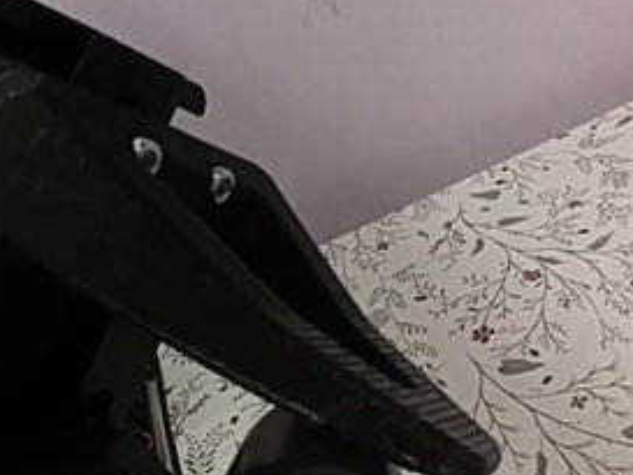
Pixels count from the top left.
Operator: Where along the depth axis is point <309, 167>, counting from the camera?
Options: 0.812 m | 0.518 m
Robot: 0.812 m
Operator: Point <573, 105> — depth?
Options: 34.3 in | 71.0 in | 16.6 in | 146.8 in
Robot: 34.3 in
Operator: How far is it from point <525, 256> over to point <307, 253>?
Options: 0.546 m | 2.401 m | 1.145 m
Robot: 0.546 m
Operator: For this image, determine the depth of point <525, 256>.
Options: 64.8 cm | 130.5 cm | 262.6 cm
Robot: 64.8 cm
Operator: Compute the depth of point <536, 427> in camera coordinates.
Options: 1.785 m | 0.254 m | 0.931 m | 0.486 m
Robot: 0.486 m
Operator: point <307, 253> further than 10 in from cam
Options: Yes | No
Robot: No
